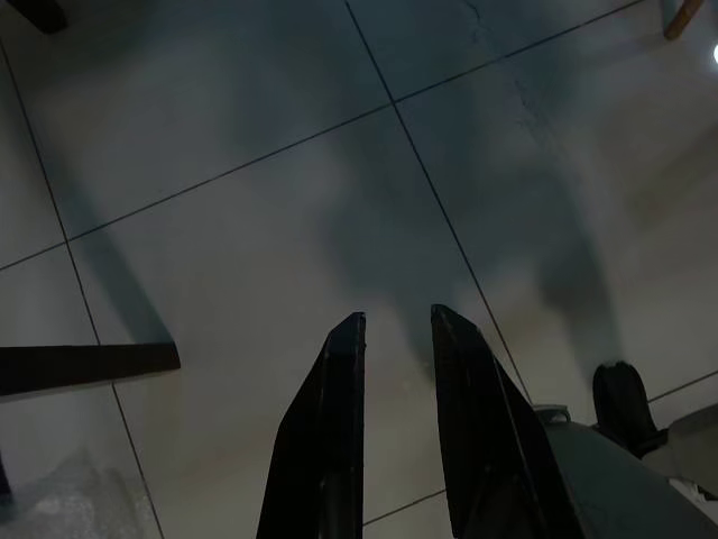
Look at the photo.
Please tell me the depth of pixel (x=118, y=439) as seen from the camera. Roughly is fine. Answer: Its depth is about 70 centimeters.
Is pixel (x=169, y=180) less than 42 centimeters out from the lens? Answer: no
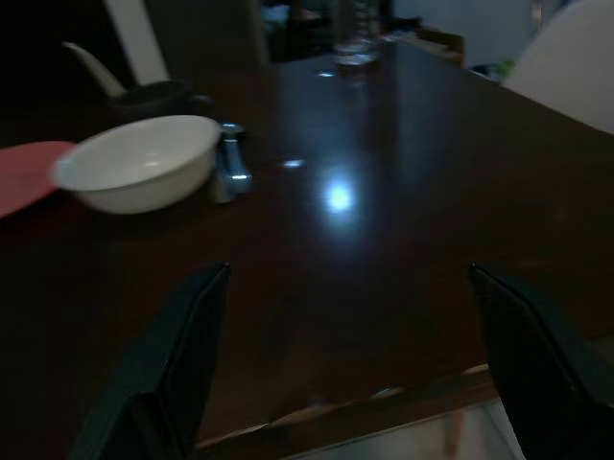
Please tell me the depth of pixel (x=104, y=140) as seen from the camera. Roughly is fine. Answer: Its depth is about 42 centimeters.
Is pixel (x=339, y=335) less than 30 centimeters out from the lens? Answer: yes
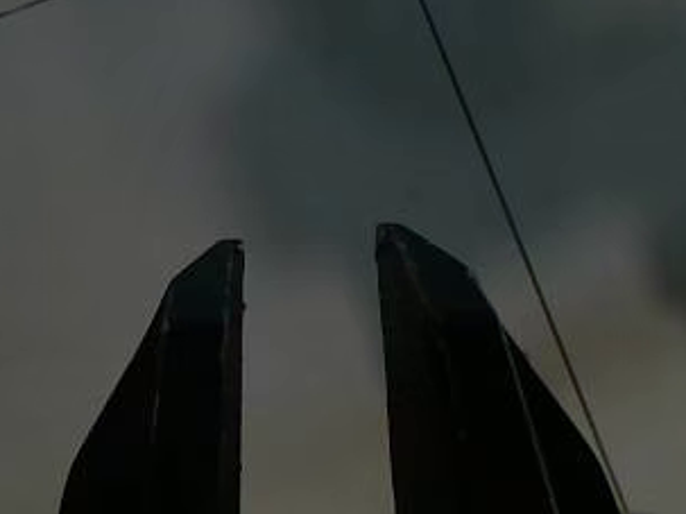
Please tell me the depth of pixel (x=390, y=130) as seen from the camera. Roughly is fine. Answer: Its depth is about 73 centimeters.
Is pixel (x=422, y=1) less than 200 centimeters out from the lens? Answer: yes
